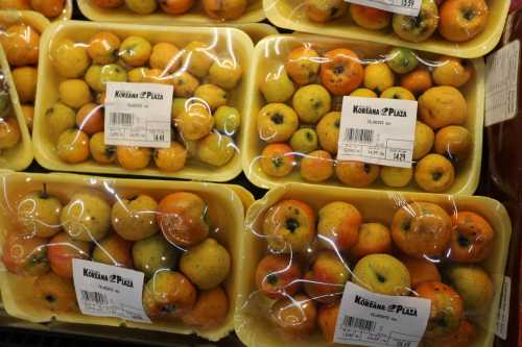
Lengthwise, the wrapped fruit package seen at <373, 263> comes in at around 0.20 meters.
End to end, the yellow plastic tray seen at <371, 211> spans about 0.21 meters.
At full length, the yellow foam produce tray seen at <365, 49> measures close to 0.20 meters.
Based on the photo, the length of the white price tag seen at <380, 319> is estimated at 0.07 meters.
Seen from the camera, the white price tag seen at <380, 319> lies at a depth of 0.55 meters.
